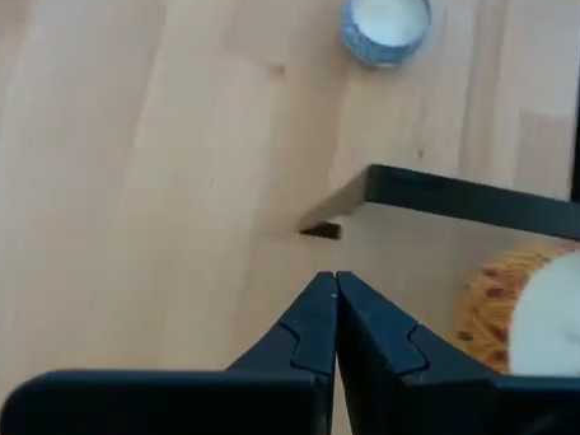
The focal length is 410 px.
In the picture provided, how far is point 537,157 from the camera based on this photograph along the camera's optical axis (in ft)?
1.038

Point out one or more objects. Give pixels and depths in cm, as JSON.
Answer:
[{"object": "small white holder", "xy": [387, 18], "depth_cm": 28.4}, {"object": "black divider bar", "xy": [495, 206], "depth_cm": 11.8}]

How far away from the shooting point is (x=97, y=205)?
0.932ft

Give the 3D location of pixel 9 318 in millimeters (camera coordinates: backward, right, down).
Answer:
(-270, -185, 67)

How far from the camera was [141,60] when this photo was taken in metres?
0.299

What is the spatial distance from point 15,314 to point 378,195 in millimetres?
267

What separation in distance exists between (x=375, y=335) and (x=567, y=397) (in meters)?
0.037

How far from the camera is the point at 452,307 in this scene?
0.971ft

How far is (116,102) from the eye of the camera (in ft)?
0.964

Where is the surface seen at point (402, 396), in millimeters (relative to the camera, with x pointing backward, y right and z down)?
(-56, 15, 24)

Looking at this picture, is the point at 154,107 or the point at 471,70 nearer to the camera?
the point at 154,107

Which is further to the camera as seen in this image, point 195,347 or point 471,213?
point 195,347

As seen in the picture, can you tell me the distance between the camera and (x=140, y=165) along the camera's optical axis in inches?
11.40

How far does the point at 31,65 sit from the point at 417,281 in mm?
317

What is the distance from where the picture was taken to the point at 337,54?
31.3 cm

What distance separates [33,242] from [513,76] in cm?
37.6

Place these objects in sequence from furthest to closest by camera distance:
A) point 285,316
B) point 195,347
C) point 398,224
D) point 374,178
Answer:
point 398,224 → point 195,347 → point 374,178 → point 285,316

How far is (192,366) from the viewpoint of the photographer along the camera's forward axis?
27.6 cm
